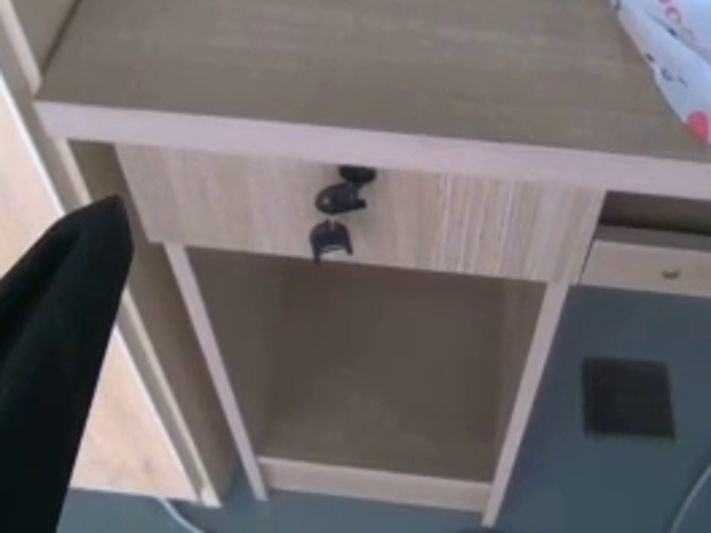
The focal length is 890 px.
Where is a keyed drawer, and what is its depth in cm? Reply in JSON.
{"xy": [445, 224], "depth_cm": 54.9}
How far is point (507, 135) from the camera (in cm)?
47.3
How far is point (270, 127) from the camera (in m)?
0.477
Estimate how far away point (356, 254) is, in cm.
58.0
